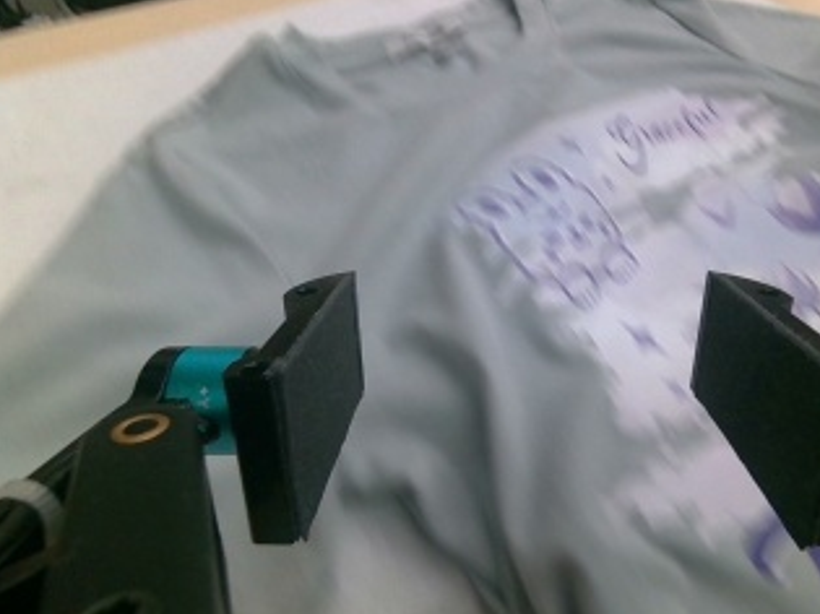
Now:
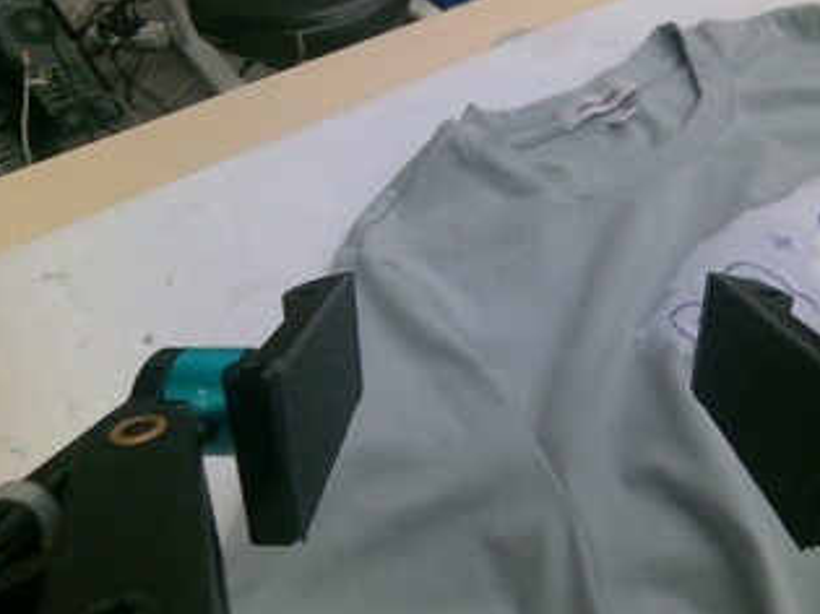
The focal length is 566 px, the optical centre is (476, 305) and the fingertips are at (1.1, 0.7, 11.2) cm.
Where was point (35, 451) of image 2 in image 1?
out of view
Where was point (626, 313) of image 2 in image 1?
[420, 206]
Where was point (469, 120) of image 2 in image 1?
[287, 39]
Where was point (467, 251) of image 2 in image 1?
[270, 153]
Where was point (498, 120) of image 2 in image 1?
[323, 48]
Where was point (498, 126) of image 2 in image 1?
[321, 51]
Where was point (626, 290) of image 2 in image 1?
[420, 184]
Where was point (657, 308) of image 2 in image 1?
[448, 199]
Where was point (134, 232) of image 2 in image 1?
out of view
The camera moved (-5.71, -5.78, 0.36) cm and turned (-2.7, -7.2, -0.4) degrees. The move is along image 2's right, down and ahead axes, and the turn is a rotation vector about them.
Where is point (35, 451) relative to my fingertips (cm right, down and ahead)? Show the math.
Same point in image 1: out of view, so can't triangulate
Depth by eye ~ 20.8 cm
Right of the camera ~ -16.4 cm
Down from the camera ~ 5.5 cm
From the fingertips = (right, down, depth) - fingertips = (-16.4, 5.5, 20.8) - (1.1, 0.7, 11.2) = (-17.5, 4.8, 9.6) cm
Between the fingers? no
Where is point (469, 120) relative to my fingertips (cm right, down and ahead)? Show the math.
Same point in image 1: (287, 39)
Lens distortion: small
Without the rotation = (287, 39) rotated by (2.7, 7.2, 0.4) degrees = (362, 14)
Disparity in x = 362 - 469 = -107 px
Pixels from centre = 362 - 476 = -114 px
Depth = (focal length * move right - pixels from centre * move ahead) / disparity = (566 * (-5.71) - (-114) * 0.36) / (-107) = (-3231.86 - (-41.04)) / (-107) = -3190.82 / (-107) = 29.8 cm
Right of the camera = (x - centre x) * depth / focal length = (469 - 476) * 29.8 / 566 = -0.4 cm
Down from the camera = (y - centre y) * depth / focal length = (120 - 305) * 29.8 / 566 = -9.7 cm
From the fingertips = (right, down, depth) - fingertips = (-0.4, -9.7, 29.8) - (1.1, 0.7, 11.2) = (-1.5, -10.4, 18.6) cm
Between the fingers? no
